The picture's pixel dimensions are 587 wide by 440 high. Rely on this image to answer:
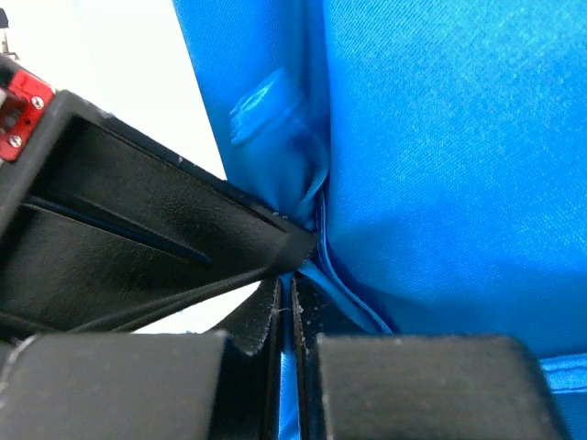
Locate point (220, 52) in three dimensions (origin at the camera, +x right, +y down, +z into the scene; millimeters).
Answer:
(-22, -52, 110)

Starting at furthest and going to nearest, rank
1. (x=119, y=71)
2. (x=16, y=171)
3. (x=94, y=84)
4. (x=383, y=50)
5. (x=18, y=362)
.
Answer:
(x=94, y=84) > (x=119, y=71) > (x=383, y=50) > (x=16, y=171) > (x=18, y=362)

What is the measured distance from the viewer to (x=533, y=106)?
0.271 feet

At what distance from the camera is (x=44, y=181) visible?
0.265ft

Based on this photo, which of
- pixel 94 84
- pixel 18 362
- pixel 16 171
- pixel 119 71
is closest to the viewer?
pixel 18 362

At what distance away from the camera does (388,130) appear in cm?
10.4

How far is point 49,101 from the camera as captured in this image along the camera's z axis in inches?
2.98

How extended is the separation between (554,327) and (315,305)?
0.063m

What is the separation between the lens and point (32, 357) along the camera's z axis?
0.107 feet

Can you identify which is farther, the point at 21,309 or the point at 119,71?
the point at 119,71

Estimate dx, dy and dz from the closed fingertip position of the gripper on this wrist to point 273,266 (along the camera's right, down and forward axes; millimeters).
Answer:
(-4, -6, -32)

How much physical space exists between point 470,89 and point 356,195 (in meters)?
0.044

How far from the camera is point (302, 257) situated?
4.72 inches

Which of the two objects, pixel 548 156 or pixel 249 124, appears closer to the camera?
pixel 548 156

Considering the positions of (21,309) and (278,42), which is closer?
(21,309)

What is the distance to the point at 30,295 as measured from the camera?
8.7 cm

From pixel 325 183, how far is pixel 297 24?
2.01 inches

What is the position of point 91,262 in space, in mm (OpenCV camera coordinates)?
(-51, 11, 90)

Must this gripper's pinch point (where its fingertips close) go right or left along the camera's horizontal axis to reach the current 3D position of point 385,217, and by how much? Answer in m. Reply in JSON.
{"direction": "right", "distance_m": 0.031}

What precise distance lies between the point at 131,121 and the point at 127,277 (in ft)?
0.680

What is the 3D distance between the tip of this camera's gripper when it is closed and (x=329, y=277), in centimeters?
2.6

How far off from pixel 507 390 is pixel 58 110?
0.090 metres

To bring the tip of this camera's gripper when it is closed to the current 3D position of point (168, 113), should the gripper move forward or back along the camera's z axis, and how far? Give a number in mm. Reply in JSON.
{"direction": "forward", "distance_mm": 58}

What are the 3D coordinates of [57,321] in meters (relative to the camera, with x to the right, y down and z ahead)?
(-0.061, 0.026, 0.092)

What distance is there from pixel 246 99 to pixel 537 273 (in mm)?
97

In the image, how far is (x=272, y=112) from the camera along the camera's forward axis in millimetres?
113

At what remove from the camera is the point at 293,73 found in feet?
0.378
